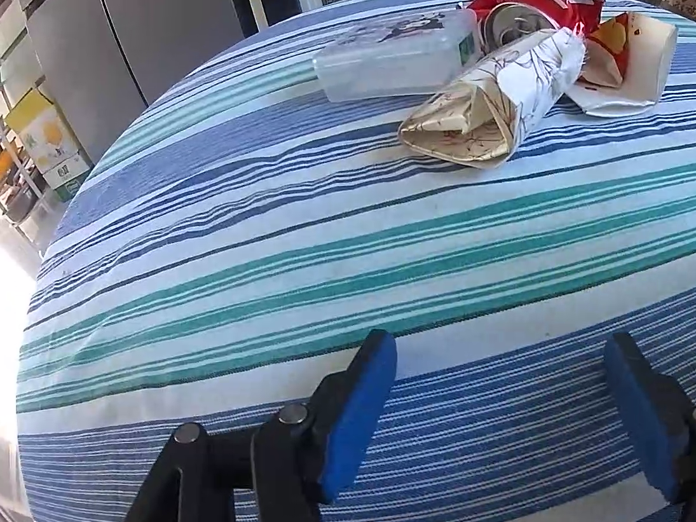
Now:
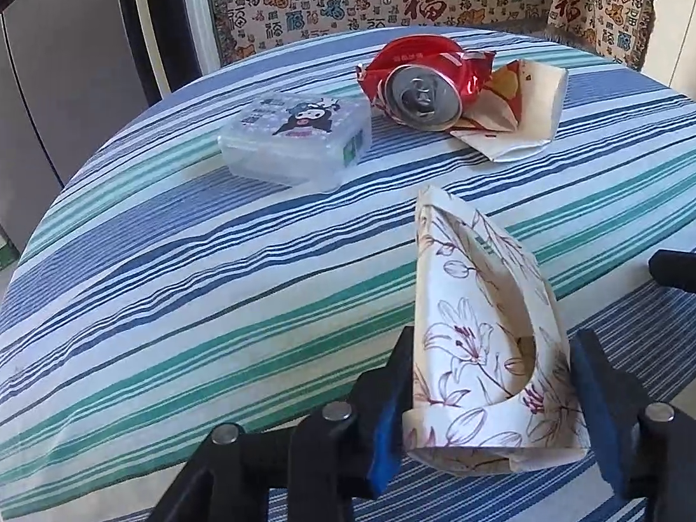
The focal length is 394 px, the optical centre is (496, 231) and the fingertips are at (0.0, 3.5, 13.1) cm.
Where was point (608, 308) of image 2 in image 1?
out of view
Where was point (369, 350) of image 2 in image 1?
[422, 291]
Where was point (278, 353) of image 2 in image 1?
[322, 282]
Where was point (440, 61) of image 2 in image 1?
[545, 2]
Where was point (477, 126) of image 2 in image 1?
[578, 77]
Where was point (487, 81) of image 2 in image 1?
[593, 31]
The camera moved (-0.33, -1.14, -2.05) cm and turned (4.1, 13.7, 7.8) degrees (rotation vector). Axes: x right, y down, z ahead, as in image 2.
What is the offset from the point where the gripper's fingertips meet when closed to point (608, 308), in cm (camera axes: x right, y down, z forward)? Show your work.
Same point in image 1: out of view, so can't triangulate
Estimated depth ≈ 17.7 cm
Right of the camera ≈ 5.2 cm
Down from the camera ≈ 3.6 cm
Offset = (right, down, depth) - fingertips = (5.2, 3.6, 17.7) - (0.0, 3.5, 13.1) = (5.2, 0.1, 4.6) cm
Between the fingers? no
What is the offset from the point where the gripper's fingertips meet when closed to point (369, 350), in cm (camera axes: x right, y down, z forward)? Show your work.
Same point in image 1: (422, 291)
Lens distortion: too large to triangulate
Estimated depth ≈ 15.1 cm
Right of the camera ≈ -5.2 cm
Down from the camera ≈ 4.9 cm
Offset = (right, down, depth) - fingertips = (-5.2, 4.9, 15.1) - (0.0, 3.5, 13.1) = (-5.2, 1.4, 2.0) cm
Between the fingers? no
